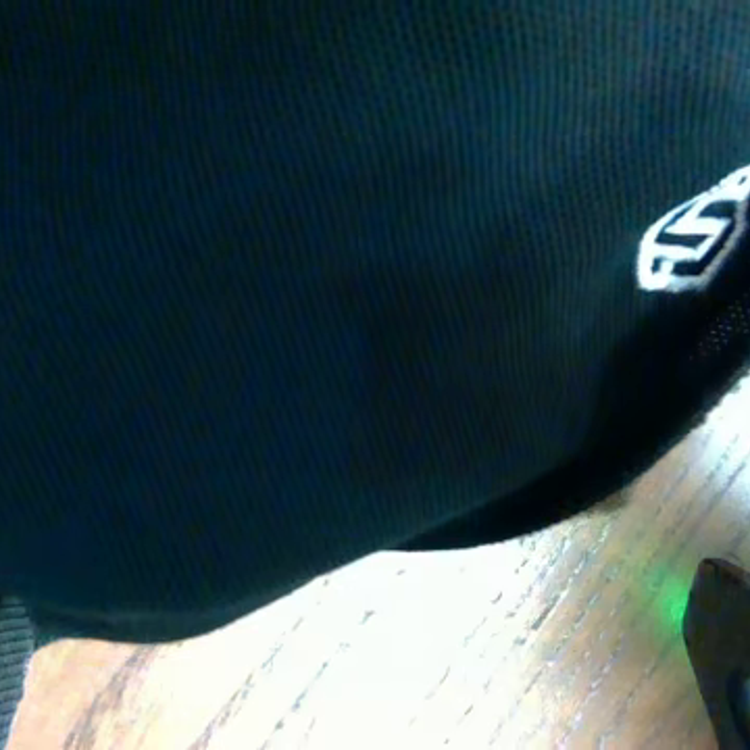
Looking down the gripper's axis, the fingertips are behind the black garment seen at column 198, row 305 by 0.5 cm.
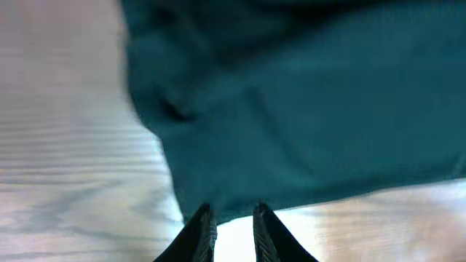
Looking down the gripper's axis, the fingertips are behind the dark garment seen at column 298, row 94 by 12.0 cm.
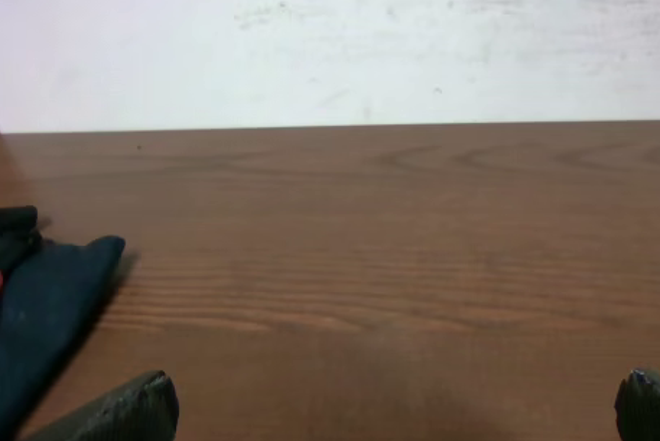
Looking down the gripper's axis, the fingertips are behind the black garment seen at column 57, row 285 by 19.9 cm.
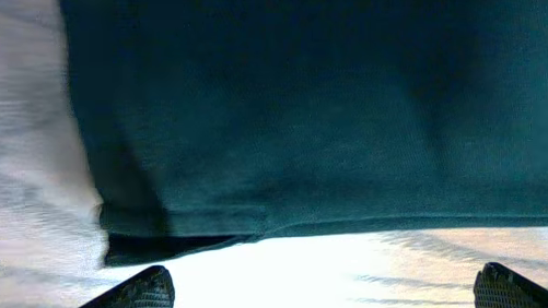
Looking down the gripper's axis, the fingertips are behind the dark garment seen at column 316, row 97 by 3.0 cm.
